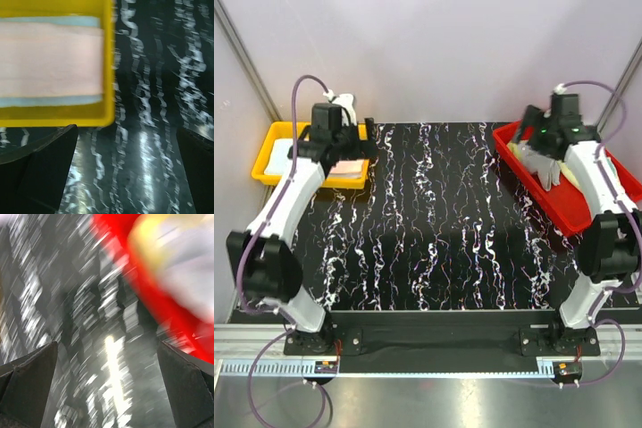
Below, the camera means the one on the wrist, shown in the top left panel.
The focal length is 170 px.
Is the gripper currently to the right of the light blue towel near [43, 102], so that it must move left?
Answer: Yes.
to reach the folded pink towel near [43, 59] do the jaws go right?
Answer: No.
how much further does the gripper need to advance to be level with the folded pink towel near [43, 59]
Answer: 195 mm ahead.
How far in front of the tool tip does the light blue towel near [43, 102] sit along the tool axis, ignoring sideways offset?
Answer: 135 mm along the approach axis.
